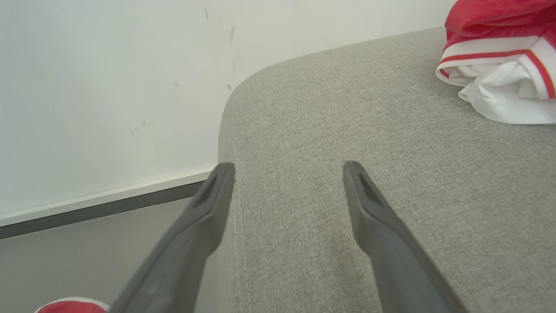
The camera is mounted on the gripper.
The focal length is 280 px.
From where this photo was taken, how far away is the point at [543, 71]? 140 mm.
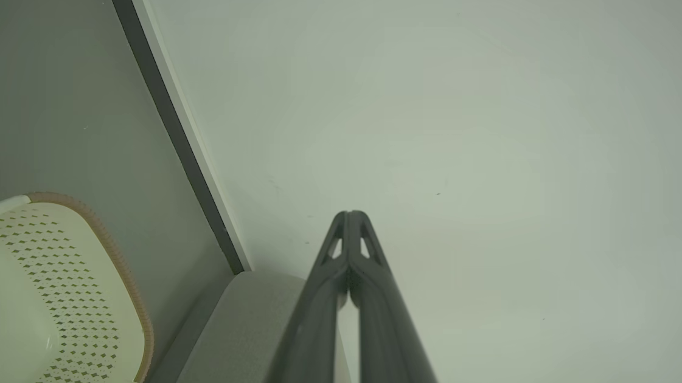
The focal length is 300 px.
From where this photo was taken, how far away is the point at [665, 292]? 737 mm.
